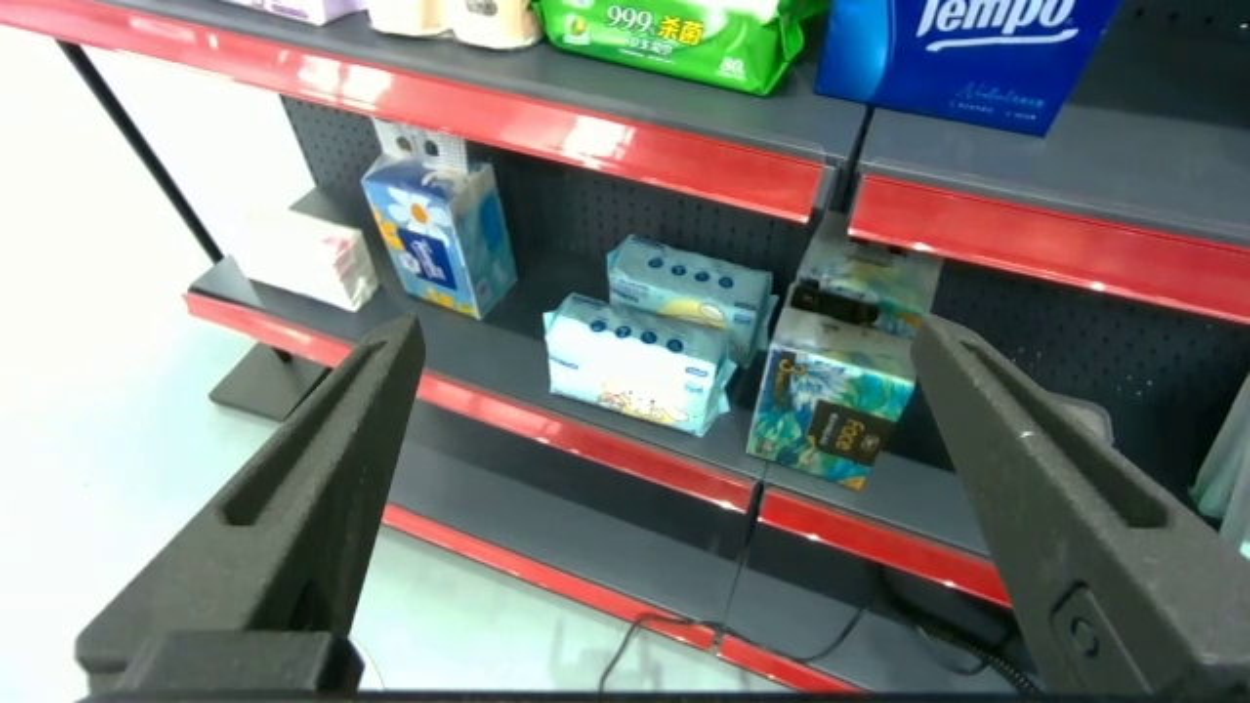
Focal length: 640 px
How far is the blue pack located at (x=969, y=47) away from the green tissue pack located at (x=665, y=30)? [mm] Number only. 201
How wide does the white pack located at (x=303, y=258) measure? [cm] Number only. 10.9
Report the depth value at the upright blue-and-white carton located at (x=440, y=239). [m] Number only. 0.765
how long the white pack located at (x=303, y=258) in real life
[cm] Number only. 20.5
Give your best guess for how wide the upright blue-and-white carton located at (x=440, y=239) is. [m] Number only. 0.156
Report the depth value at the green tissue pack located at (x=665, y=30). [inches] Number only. 18.0
